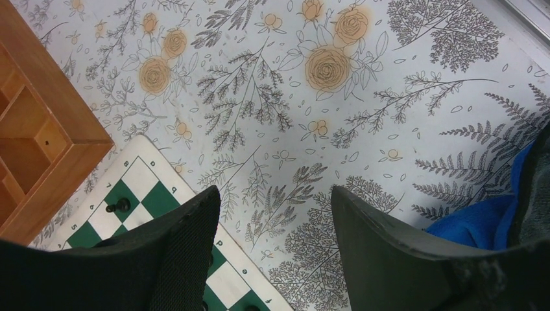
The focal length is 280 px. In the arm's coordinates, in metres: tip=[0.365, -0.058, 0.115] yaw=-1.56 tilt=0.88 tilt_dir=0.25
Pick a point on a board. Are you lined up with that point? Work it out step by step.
Board: at (142, 179)
Where the gripper would land if it went straight down: (311, 175)
Error right in the picture ~ -0.187 m
Error up in the picture ~ -0.009 m
Picture right, in the arm's axes = (cos(yaw), sin(yaw)) = (cos(-1.56), sin(-1.56)) = (0.011, -1.000)
Picture up, in the arm's axes = (-sin(yaw), cos(yaw)) = (1.000, 0.011)
Move = error right * picture right + error up * picture up = -0.187 * (0.011, -1.000) + (-0.009) * (1.000, 0.011) = (-0.011, 0.187) m
Target = tip + move = (0.365, -0.058) + (-0.011, 0.187) = (0.354, 0.129) m
Length of the move = sqrt((-0.011)**2 + 0.187**2) = 0.187 m
Lined up (within 0.02 m)? 0.187 >= 0.02, so no
